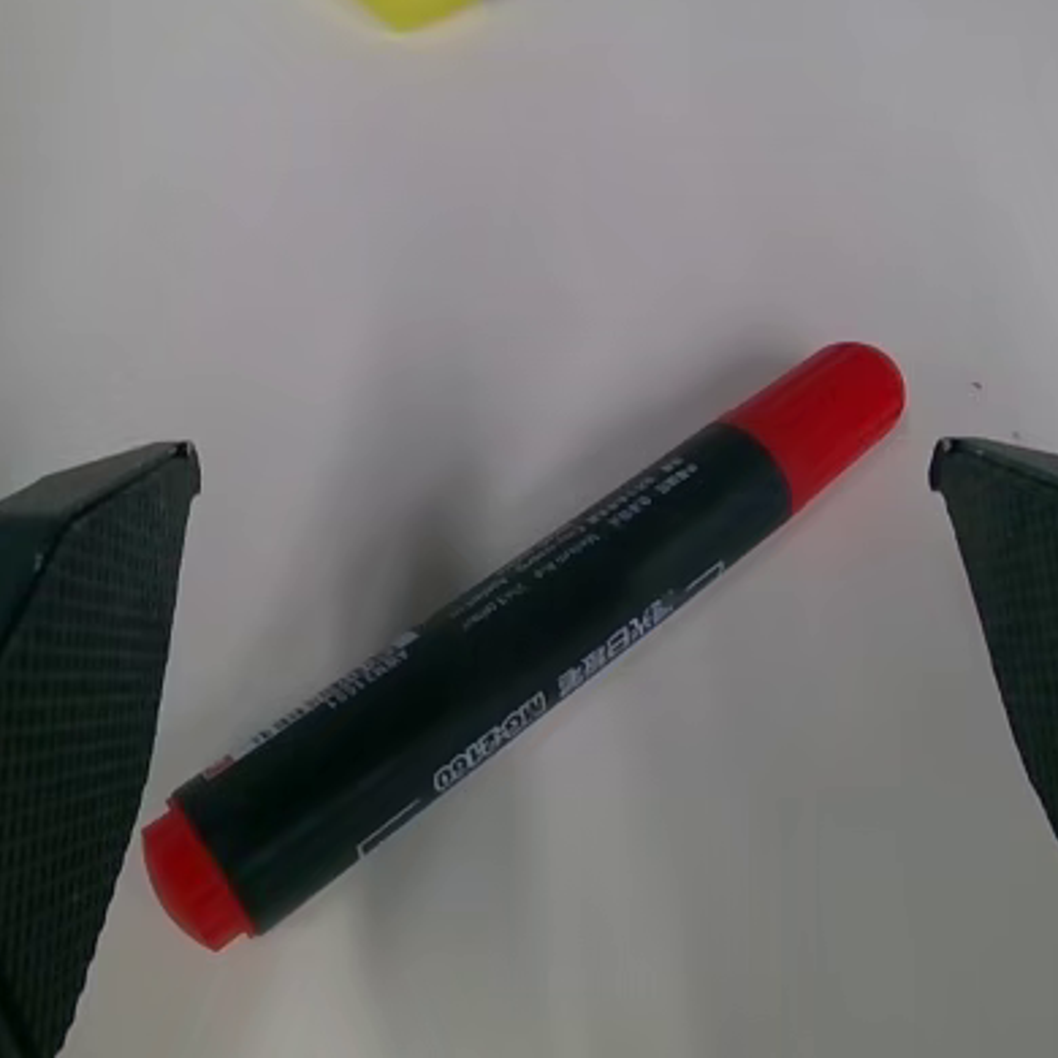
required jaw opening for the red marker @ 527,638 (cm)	1.7
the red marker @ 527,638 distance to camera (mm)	132
